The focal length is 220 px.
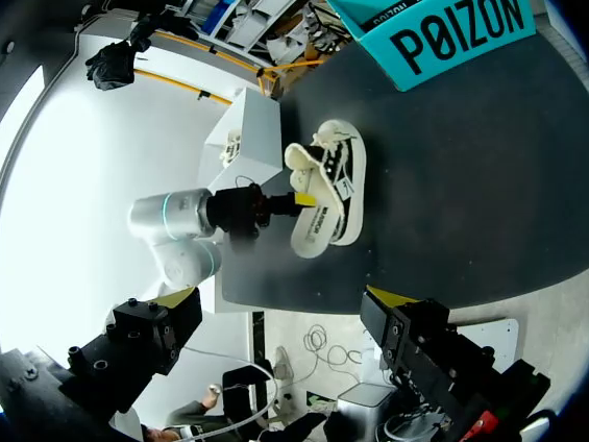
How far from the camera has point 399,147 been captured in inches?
13.63

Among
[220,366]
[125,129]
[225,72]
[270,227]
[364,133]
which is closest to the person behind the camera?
[364,133]

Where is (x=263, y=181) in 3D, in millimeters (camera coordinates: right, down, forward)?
(-97, -121, 674)

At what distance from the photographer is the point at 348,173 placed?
37.5 cm

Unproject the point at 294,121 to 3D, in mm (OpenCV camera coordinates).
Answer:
(2, -297, 613)

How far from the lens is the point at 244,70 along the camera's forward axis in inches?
77.08

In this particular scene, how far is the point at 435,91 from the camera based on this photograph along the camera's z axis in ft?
0.944

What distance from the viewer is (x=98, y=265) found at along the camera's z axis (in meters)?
1.056

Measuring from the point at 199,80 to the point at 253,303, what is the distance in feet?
7.089

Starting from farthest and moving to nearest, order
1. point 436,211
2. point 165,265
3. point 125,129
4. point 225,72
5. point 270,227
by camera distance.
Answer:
point 225,72 > point 125,129 > point 270,227 > point 165,265 > point 436,211

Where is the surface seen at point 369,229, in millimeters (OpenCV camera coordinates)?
(133, 16, 375)

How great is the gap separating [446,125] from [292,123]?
1.482 feet

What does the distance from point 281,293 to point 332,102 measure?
0.497 meters

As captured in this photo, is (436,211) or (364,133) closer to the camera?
(436,211)

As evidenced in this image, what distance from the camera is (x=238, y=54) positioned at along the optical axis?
1859 millimetres

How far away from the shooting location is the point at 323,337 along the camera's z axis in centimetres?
129.5

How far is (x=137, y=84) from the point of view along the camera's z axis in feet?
4.362

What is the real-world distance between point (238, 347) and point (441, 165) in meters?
1.938

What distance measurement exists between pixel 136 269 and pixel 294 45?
8.714 feet

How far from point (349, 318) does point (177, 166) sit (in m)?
1.675

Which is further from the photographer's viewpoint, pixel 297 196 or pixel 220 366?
pixel 220 366

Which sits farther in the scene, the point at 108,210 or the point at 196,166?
the point at 196,166

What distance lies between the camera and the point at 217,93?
1.928m
